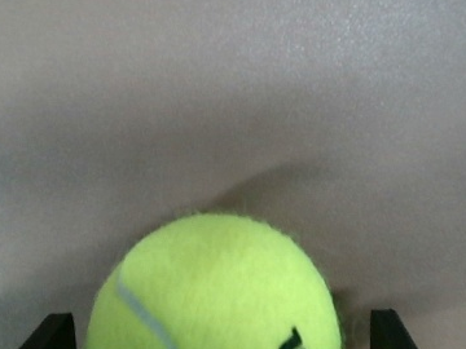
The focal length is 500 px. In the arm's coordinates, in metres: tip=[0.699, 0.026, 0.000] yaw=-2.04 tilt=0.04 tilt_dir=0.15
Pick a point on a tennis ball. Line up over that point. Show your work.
Tennis ball: at (214, 335)
Where the gripper would land: (223, 322)
Offset right in the picture: about 0.002 m
Offset up in the picture: about 0.022 m, ignoring height (the point only appears below the landing spot because of the viewpoint)
Picture right, in the arm's axes = (cos(yaw), sin(yaw)) = (cos(-2.04), sin(-2.04)) = (-0.452, -0.892)
Picture up, in the arm's axes = (-sin(yaw), cos(yaw)) = (0.892, -0.452)
Move = offset right * picture right + offset up * picture up = 0.002 * (-0.452, -0.892) + 0.022 * (0.892, -0.452) = (0.019, -0.012) m
New position = tip + move = (0.699, 0.026) + (0.019, -0.012) = (0.718, 0.014) m
Length of the move = sqrt(0.019^2 + (-0.012)^2) = 0.022 m
Already lined up (within 0.02 m)? 0.022 >= 0.02, so no
